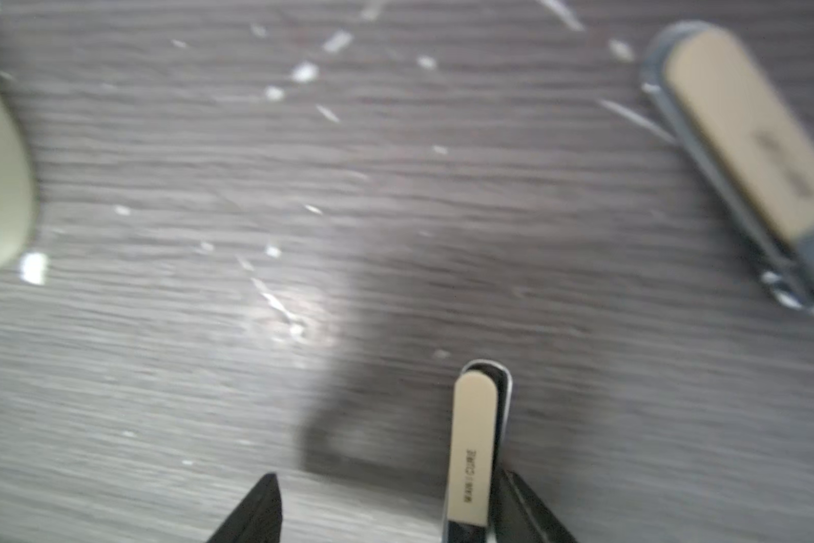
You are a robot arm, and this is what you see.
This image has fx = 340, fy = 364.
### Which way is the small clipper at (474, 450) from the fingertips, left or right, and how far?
0.018 m right

